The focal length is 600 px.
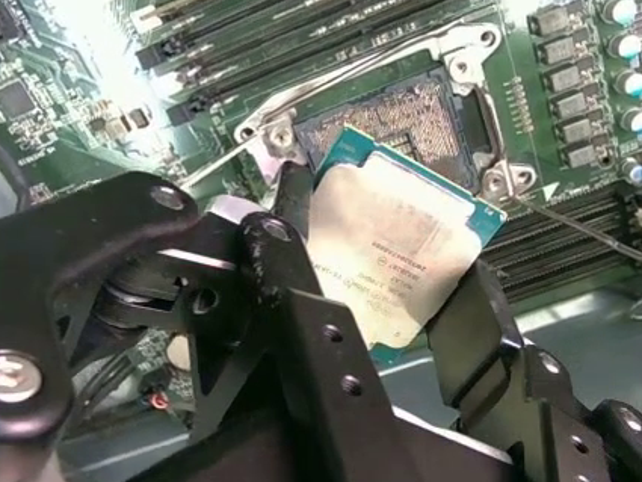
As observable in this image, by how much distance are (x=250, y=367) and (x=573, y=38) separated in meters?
0.184

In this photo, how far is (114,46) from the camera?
22.0 cm

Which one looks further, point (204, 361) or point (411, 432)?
point (204, 361)

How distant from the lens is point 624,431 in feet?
0.342

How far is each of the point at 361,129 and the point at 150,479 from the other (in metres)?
0.183

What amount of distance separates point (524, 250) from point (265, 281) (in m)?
0.182

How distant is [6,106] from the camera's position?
9.05 inches

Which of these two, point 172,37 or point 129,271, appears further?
point 172,37

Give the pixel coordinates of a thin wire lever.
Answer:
(585, 231)

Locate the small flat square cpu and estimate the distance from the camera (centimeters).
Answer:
[404, 247], 14.3 centimeters

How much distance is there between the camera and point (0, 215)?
10.35 inches

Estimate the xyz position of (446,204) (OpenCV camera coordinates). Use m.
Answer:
(0.029, -0.008, 0.139)

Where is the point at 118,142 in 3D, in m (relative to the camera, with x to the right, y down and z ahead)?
(-0.078, -0.038, 0.236)

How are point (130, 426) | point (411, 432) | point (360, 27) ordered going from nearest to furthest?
point (411, 432) < point (360, 27) < point (130, 426)

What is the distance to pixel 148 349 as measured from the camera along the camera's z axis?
0.909 ft

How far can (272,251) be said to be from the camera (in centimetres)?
10.5

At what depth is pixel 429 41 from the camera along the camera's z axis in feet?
0.712

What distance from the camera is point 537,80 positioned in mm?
223

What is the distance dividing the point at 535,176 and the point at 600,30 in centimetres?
5.7
